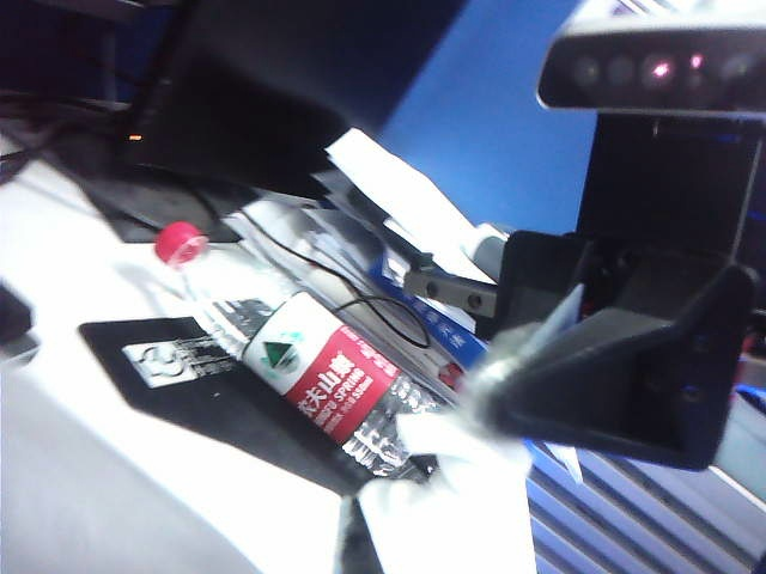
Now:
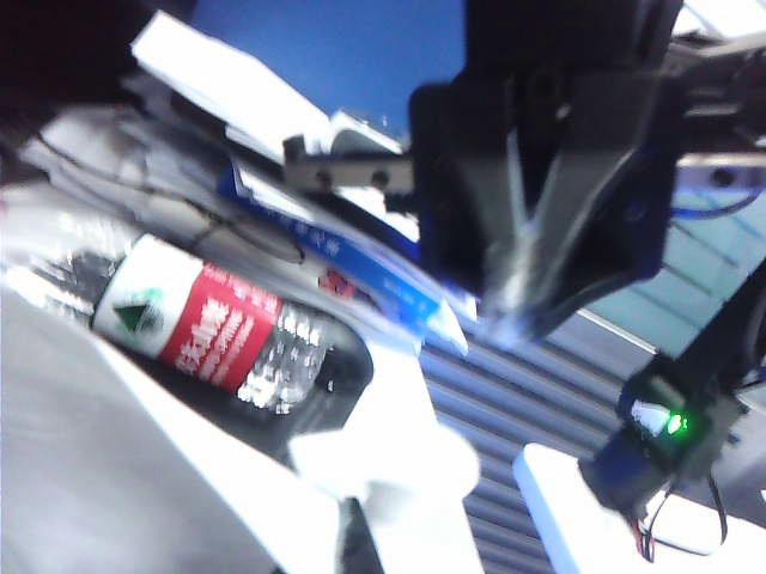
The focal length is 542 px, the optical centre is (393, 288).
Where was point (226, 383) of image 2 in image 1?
[337, 432]
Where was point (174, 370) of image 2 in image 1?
[296, 408]
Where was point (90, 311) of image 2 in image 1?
[246, 341]
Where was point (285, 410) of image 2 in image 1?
[381, 472]
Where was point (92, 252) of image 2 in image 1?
[259, 298]
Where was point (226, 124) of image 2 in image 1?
[388, 217]
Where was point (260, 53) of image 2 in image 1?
[428, 169]
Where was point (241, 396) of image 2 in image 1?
[346, 449]
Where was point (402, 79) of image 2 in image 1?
[553, 204]
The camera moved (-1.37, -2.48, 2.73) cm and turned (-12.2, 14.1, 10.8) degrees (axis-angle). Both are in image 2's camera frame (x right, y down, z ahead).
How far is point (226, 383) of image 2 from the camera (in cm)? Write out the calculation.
Same point in image 1: (337, 432)
Lens distortion: small
Without the rotation = (337, 432) rotated by (12.2, -14.1, -10.8) degrees = (219, 338)
Parallax in y = 338 - 383 = -45 px
Pixels from centre = 338 - 288 = 50 px
Depth = (focal length * move down - pixels from centre * move ahead) / parallax = (542 * (-2.48) - 50 * 2.73) / (-45) = (-1344.16 - 136.5) / (-45) = -1480.66 / (-45) = 32.9 cm
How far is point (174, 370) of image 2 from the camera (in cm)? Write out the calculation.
Same point in image 1: (296, 408)
Lens distortion: small
Without the rotation = (296, 408) rotated by (12.2, -14.1, -10.8) degrees = (169, 325)
Parallax in y = 325 - 370 = -45 px
Pixels from centre = 325 - 288 = 37 px
Depth = (focal length * move down - pixels from centre * move ahead) / parallax = (542 * (-2.48) - 37 * 2.73) / (-45) = (-1344.16 - 101.01) / (-45) = -1445.17 / (-45) = 32.1 cm
